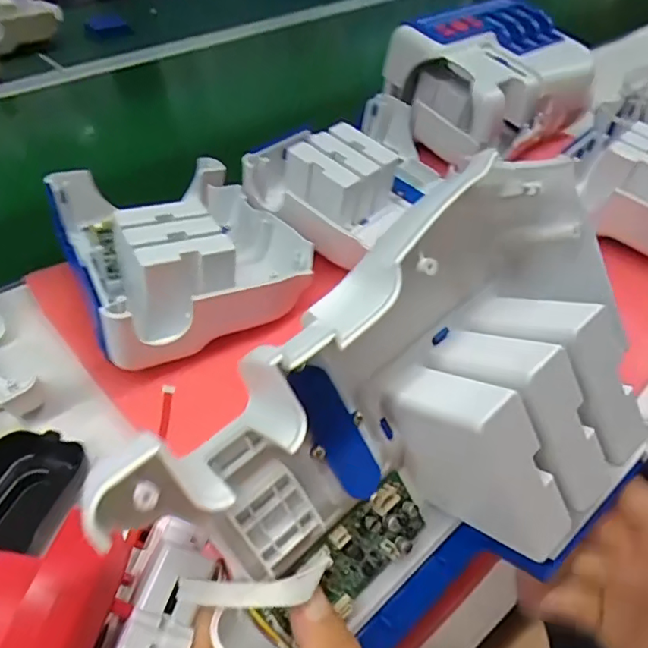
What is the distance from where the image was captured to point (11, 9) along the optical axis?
0.766 meters

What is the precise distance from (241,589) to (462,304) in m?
0.132

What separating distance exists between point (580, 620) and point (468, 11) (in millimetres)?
501

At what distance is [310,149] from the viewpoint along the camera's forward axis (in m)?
0.400

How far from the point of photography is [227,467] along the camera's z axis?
6.49 inches

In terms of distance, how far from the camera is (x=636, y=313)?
1.213ft

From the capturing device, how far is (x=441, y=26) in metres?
0.478

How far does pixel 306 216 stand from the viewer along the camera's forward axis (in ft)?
1.264

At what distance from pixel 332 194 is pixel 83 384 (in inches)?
8.48

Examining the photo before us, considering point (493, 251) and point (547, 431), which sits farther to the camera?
point (493, 251)

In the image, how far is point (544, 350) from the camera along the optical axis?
0.558ft

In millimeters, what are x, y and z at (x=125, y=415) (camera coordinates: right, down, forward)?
(-118, 54, 314)

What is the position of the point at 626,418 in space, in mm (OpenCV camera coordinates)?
(106, 33, 185)

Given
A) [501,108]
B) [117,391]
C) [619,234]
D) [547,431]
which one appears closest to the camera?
[547,431]

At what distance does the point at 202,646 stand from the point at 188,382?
0.613 feet

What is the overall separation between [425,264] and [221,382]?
23.2 centimetres

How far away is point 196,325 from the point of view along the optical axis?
1.042 feet

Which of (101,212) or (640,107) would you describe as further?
(640,107)

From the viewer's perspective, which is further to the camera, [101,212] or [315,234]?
[101,212]

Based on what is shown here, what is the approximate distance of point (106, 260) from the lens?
38.4 cm

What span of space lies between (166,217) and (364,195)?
15.1 cm

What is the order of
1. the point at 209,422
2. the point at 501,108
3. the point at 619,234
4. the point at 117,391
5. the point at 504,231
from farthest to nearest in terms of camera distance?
the point at 501,108, the point at 619,234, the point at 209,422, the point at 117,391, the point at 504,231

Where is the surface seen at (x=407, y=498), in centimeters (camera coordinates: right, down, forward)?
(3.3, 6.9, 21.1)
